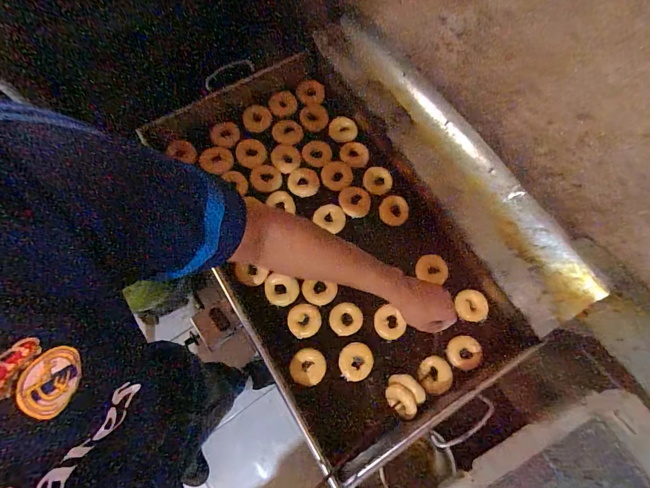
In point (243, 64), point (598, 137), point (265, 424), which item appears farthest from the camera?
point (265, 424)

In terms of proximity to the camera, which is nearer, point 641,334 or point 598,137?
point 598,137

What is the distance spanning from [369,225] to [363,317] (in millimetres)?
222

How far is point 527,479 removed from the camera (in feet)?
2.242

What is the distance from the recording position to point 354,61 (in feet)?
2.680

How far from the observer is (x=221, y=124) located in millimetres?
891

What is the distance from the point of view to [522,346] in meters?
0.685

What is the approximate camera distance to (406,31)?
0.708 meters

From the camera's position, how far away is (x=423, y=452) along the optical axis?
928mm

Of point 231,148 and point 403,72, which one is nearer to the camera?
point 403,72

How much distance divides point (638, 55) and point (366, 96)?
519mm

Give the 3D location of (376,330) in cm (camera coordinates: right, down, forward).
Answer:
(10.9, 18.4, 74.4)

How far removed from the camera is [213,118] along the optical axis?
0.889m

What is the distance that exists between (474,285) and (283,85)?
2.196ft

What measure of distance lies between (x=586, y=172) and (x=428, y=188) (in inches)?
11.87

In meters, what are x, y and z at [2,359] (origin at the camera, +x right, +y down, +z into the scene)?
(-0.193, 0.069, 0.213)

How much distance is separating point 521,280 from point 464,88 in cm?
39.7

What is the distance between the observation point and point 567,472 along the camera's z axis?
2.241 feet

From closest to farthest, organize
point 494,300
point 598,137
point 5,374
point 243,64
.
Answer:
point 5,374 < point 598,137 < point 494,300 < point 243,64

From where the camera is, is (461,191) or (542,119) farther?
(461,191)

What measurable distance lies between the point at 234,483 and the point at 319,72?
1.471 metres

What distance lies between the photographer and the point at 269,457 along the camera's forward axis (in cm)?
140.1

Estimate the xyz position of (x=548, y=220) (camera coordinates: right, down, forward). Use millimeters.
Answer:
(429, -45, 671)
